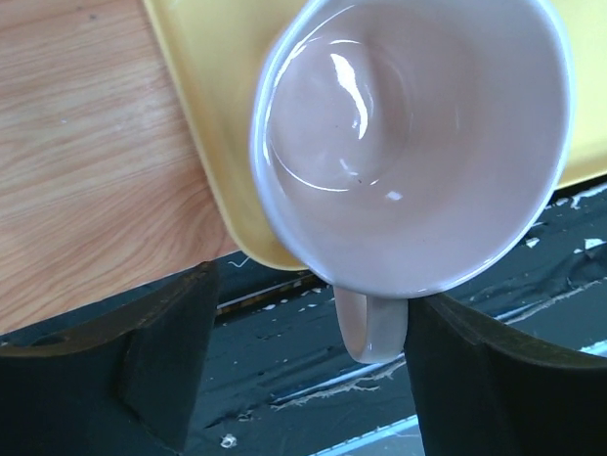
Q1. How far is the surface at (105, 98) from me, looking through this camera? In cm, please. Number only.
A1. 16.0

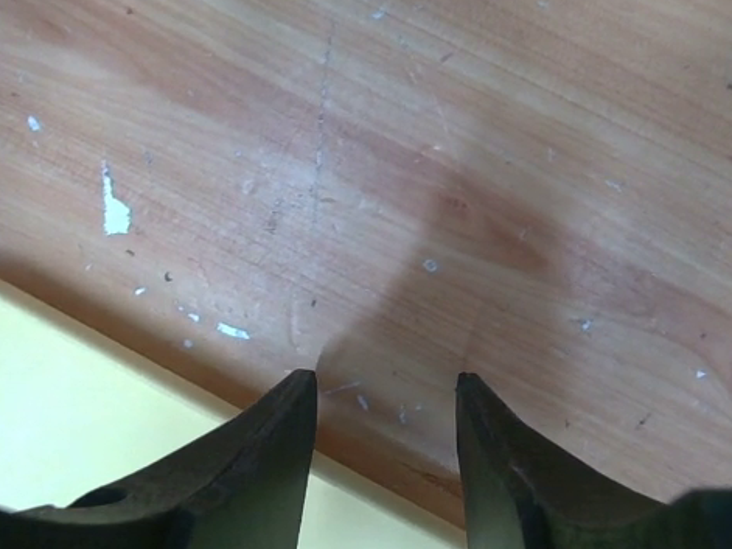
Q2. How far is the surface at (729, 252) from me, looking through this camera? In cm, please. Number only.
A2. 12.9

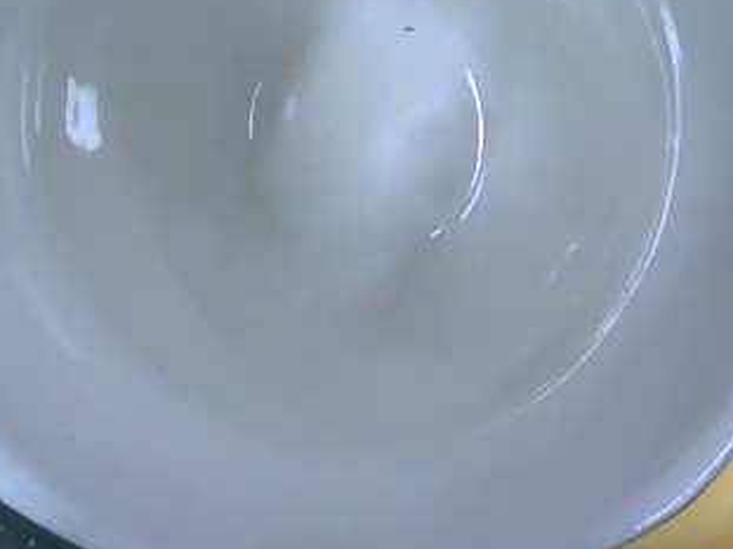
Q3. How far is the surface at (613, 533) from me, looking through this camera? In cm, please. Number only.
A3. 8.4

